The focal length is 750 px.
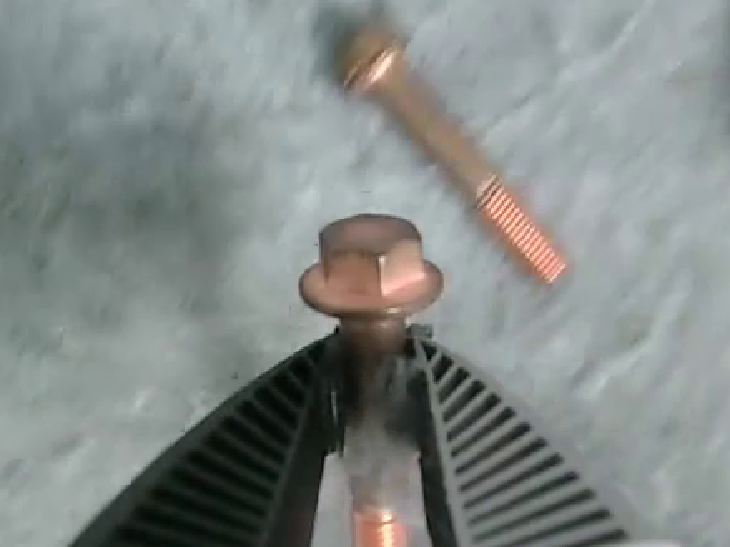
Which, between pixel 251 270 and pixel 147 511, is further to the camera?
pixel 251 270

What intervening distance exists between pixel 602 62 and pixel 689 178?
0.037 metres

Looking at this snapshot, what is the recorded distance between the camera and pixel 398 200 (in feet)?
0.614

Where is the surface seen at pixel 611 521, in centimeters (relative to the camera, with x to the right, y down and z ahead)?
(2.7, 2.7, 8.3)

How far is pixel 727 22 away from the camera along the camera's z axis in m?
0.185

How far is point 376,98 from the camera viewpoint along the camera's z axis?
184mm

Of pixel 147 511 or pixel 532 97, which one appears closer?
pixel 147 511

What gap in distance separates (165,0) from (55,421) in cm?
10.6

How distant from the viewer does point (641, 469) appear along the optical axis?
18.8 cm

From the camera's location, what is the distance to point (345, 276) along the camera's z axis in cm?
10.8

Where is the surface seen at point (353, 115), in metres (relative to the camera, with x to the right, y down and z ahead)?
(-0.003, -0.040, 0.187)

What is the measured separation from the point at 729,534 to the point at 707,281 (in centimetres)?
6.3

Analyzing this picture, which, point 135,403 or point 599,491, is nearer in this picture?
point 599,491

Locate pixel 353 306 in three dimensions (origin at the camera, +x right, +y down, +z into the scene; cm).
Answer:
(-0.2, 0.5, 10.9)

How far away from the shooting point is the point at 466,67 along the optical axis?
18.6 centimetres

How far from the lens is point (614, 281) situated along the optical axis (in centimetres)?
18.7

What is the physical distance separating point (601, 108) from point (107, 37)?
0.407ft

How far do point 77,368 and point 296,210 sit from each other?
66 millimetres

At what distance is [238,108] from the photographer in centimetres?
18.7

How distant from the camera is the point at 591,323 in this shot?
18.7 cm

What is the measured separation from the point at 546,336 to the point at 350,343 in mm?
87
